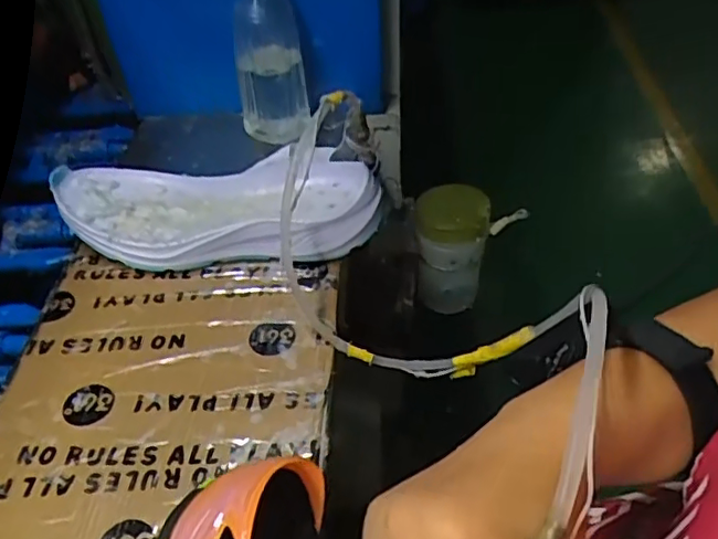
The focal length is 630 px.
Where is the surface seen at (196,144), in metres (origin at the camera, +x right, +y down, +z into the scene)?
(-0.173, -0.133, 0.671)

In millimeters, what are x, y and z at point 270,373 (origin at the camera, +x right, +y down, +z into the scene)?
(-63, 74, 445)

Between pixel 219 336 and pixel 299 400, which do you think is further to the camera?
pixel 219 336

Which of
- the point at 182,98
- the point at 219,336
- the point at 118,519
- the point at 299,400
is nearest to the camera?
the point at 118,519

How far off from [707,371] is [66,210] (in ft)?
1.553

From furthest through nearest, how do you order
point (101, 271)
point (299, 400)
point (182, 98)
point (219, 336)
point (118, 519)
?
point (182, 98) → point (101, 271) → point (219, 336) → point (299, 400) → point (118, 519)

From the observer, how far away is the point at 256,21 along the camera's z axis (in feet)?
1.891

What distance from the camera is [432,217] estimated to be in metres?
0.601

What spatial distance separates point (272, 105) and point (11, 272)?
300 millimetres

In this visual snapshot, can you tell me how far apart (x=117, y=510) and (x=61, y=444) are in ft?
0.223

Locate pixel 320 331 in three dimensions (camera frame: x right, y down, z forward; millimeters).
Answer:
(-28, 45, 456)

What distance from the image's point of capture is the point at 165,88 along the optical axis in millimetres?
677

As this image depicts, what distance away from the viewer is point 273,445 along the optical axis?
40.6cm

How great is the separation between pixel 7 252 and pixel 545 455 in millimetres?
570

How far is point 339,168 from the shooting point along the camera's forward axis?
536 millimetres

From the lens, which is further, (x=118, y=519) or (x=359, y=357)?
(x=359, y=357)

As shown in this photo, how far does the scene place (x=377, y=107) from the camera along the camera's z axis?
30.02 inches

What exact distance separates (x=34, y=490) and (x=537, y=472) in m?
0.319

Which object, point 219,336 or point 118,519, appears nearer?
point 118,519

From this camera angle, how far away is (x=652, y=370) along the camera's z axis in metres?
0.280

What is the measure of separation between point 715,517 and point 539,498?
2.77 inches

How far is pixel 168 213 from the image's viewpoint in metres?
0.543

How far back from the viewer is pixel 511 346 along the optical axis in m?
0.435
